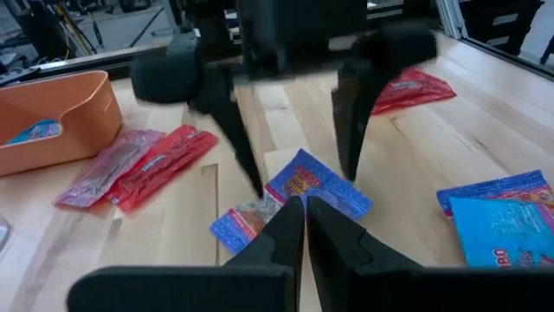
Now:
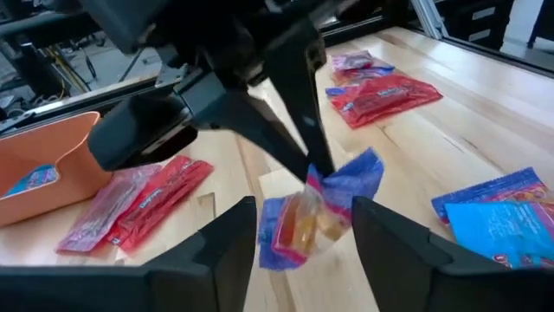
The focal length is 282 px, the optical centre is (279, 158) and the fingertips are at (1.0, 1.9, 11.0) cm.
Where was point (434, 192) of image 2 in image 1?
[440, 185]
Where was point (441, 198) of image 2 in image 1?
[447, 192]
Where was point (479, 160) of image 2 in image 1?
[487, 159]
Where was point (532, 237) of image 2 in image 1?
[535, 235]
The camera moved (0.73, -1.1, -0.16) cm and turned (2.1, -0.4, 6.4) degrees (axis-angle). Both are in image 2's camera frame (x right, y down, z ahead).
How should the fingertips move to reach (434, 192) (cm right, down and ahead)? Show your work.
Same point in image 1: (440, 185)
Lens distortion: small
With the camera's turn undone = (440, 185) rotated by (-2.1, 0.4, -6.4) degrees = (446, 177)
Disparity in y = 177 - 192 = -15 px
Pixels from centre = 177 - 158 = 19 px
Depth = (focal length × move down - pixels from centre × move ahead) / disparity = (282 × (-1.1) - 19 × (-0.16)) / (-15) = (-310.2 - (-3.04)) / (-15) = -307.16 / (-15) = 20.5 cm
Right of the camera = (x - centre x) × depth / focal length = (434 - 279) × 20.5 / 282 = 11.3 cm
Down from the camera = (y - centre y) × depth / focal length = (192 - 158) × 20.5 / 282 = 2.5 cm
From the fingertips = (right, down, depth) - fingertips = (11.3, 2.5, 20.5) - (1.0, 1.9, 11.0) = (10.3, 0.6, 9.5) cm
Between the fingers? no
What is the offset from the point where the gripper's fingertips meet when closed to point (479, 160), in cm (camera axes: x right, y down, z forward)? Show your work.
Same point in image 1: (487, 159)
Lens distortion: small
With the camera's turn undone = (487, 159) rotated by (-2.1, 0.4, -6.4) degrees = (489, 146)
Disparity in y = 146 - 160 = -14 px
Pixels from centre = 146 - 158 = -12 px
Depth = (focal length × move down - pixels from centre × move ahead) / disparity = (282 × (-1.1) - (-12) × (-0.16)) / (-14) = (-310.2 - 1.92) / (-14) = -312.12 / (-14) = 22.3 cm
Right of the camera ≈ 16.1 cm
Down from the camera ≈ 0.2 cm
From the fingertips = (right, down, depth) - fingertips = (16.1, 0.2, 22.3) - (1.0, 1.9, 11.0) = (15.1, -1.7, 11.3) cm
Between the fingers? no
